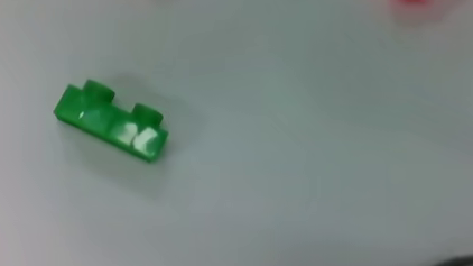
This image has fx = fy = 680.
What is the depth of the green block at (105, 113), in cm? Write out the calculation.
Physical span: about 3.2 cm
Edge pixels: (62, 93), (165, 142)
Span in the image = sqrt((165 - 62)^2 + (142 - 93)^2) = 114 px
Distance from the camera = focal length * physical span / span in the image = 680 * 3.2 / 114 = 19.1 cm
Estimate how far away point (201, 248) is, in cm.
20.4
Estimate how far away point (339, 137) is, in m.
0.220
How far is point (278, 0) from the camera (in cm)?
22.4
